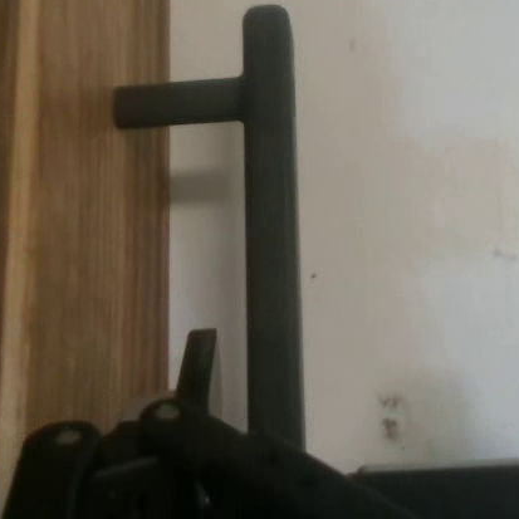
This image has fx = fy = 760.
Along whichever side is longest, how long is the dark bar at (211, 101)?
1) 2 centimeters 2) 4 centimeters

2)

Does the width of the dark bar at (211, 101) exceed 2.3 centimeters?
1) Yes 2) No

2)

